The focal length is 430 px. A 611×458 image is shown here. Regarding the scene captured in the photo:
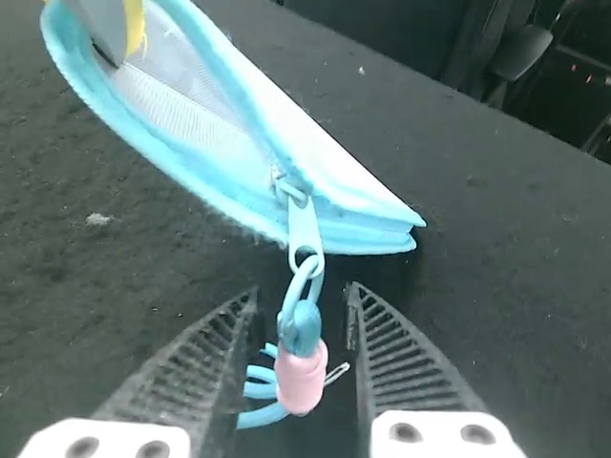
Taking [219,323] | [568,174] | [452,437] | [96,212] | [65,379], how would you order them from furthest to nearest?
[568,174] > [96,212] > [65,379] > [219,323] > [452,437]

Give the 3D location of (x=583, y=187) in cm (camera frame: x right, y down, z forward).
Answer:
(22.2, -2.9, 34.0)

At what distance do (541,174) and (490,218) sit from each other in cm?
7.7

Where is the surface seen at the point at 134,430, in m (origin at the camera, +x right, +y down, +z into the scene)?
(-0.029, 0.037, 0.077)

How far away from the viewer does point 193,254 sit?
0.25 m

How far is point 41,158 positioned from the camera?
28.0 cm

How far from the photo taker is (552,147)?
367mm

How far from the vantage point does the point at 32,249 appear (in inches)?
9.41

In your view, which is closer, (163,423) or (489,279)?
(163,423)

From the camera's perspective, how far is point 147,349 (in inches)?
8.42

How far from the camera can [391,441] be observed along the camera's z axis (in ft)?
0.24

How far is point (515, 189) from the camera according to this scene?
327 mm

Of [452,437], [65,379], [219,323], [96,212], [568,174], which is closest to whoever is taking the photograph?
[452,437]

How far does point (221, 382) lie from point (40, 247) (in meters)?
0.19

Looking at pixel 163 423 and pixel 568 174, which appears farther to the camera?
pixel 568 174

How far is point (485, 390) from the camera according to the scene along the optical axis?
8.91 inches

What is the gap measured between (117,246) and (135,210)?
2.8cm

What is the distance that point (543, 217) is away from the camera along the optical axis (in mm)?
313

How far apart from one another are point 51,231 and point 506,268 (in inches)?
10.88

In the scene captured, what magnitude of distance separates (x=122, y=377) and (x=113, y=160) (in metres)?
0.15

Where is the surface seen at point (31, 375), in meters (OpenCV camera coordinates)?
(-0.123, 0.069, 0.199)

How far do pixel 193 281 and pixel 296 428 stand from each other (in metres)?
0.09

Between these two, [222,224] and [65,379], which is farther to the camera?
[222,224]
